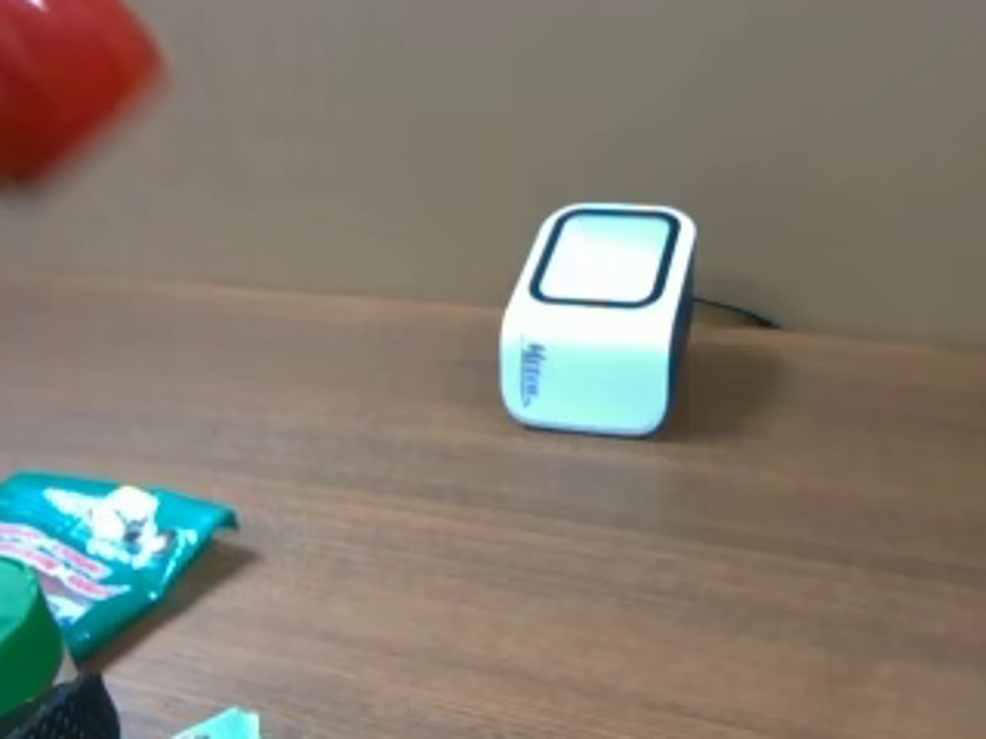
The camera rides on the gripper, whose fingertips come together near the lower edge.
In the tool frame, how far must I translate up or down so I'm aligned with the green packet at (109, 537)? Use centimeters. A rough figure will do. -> 17 centimeters down
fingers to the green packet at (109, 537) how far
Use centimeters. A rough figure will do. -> 39 centimeters
